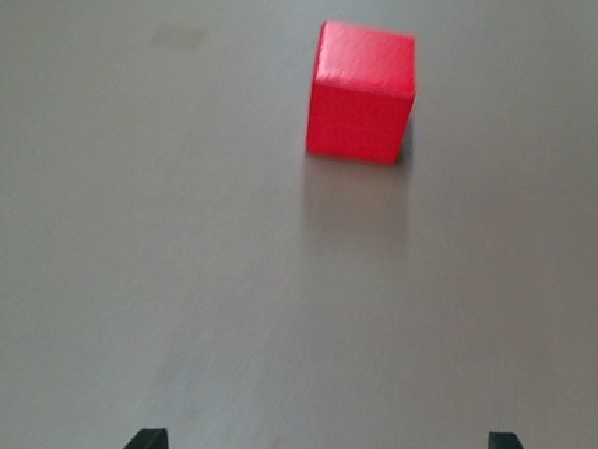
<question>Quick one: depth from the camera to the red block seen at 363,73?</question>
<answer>about 25.2 centimeters</answer>
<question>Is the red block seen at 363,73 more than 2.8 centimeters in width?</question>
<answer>yes</answer>
